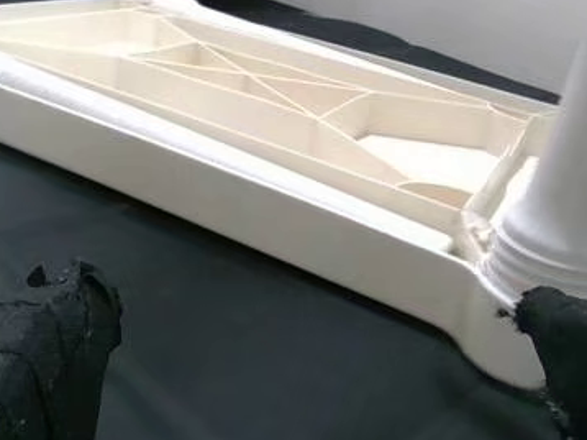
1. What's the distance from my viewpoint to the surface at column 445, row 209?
31.1 cm from the camera.
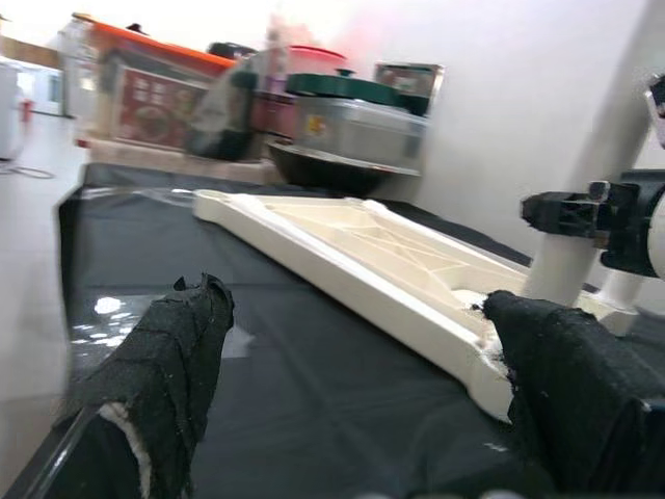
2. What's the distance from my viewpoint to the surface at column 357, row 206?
76.3 cm from the camera.
